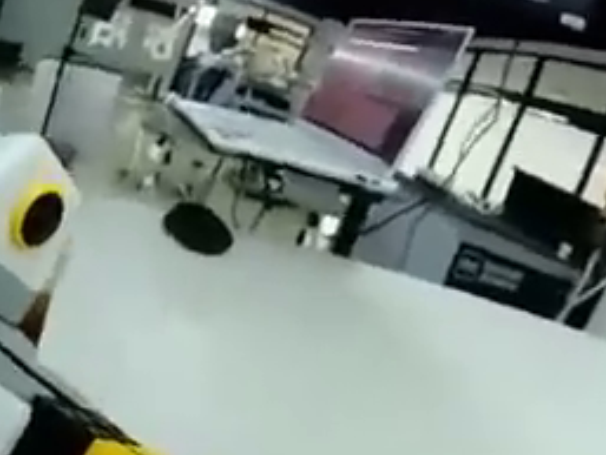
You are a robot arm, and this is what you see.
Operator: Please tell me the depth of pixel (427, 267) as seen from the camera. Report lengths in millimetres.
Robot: 2374
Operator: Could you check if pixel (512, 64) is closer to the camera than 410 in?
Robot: yes
